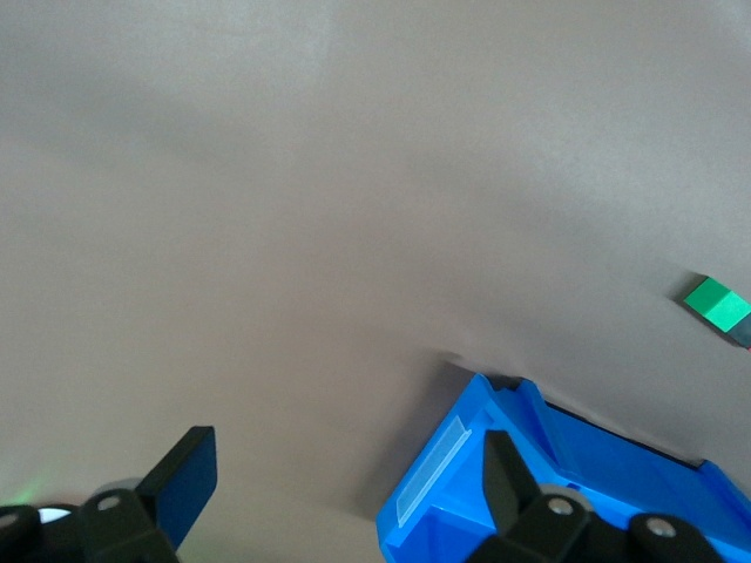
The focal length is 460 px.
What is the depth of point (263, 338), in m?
0.510
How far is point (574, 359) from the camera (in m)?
0.506
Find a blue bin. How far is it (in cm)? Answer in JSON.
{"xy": [434, 521], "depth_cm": 58.1}
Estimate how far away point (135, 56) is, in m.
0.404
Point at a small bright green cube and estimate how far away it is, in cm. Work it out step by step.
Pixel: (723, 307)
Endpoints: (707, 320), (729, 289)
Apparent size = √((729 − 707)² + (320 − 289)²) = 38 px
Physical size ≈ 3.5 cm
Distance = focal length × physical size ÷ apparent size = 460 × 3.5 ÷ 38 = 42.4 cm
